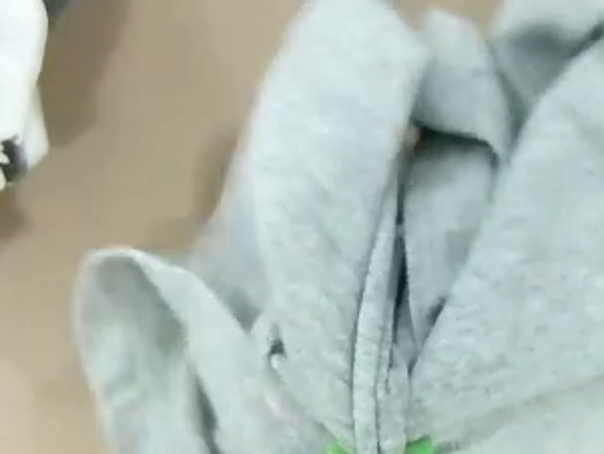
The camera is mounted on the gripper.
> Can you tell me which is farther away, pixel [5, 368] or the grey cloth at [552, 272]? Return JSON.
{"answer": "pixel [5, 368]"}
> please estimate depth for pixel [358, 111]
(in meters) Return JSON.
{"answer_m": 0.163}
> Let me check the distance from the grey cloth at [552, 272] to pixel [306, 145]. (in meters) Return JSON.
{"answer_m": 0.060}
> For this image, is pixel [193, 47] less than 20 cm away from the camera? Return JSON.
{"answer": false}
